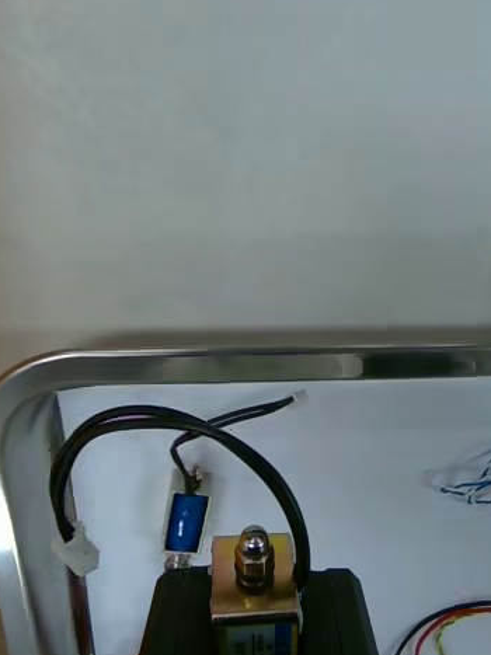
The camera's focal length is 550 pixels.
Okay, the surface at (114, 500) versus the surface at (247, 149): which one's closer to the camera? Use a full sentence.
Between the surface at (247, 149) and the surface at (114, 500), the nearer to the camera turns out to be the surface at (247, 149).
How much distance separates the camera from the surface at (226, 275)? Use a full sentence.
The photo places the surface at (226, 275) at a depth of 7.5 inches.
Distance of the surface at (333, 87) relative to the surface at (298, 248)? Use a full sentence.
The real-world distance between the surface at (298, 248) and the surface at (333, 87) is approximately 2.1 inches.
